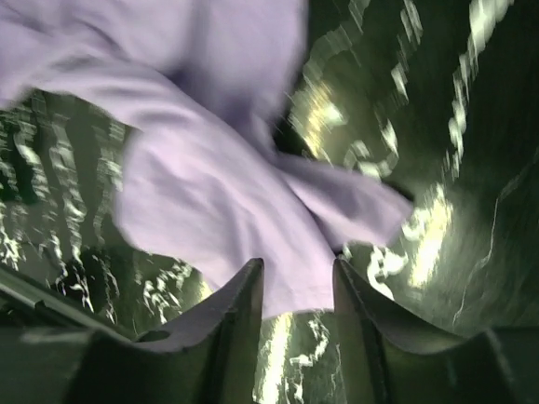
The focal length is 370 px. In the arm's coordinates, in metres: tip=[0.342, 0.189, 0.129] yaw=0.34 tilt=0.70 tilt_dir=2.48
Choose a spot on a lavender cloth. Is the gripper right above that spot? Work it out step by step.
Lavender cloth: pixel (193, 67)
Where the gripper would land: (361, 207)
Gap right in the image ~ -0.122 m
Gap up in the image ~ 0.089 m
Image right, in the arm's axes = (cos(yaw), sin(yaw)) = (cos(0.34), sin(0.34)) = (0.943, 0.333)
Image up, in the arm's axes = (-sin(yaw), cos(yaw)) = (-0.333, 0.943)
Move = gap right * image right + gap up * image up = -0.122 * (0.943, 0.333) + 0.089 * (-0.333, 0.943) = (-0.145, 0.043) m
Goal = tip + move = (0.342, 0.189) + (-0.145, 0.043) = (0.197, 0.232) m
Distance to move = sqrt((-0.145)**2 + 0.043**2) = 0.151 m
Lined up (within 0.02 m)? 0.151 >= 0.02, so no
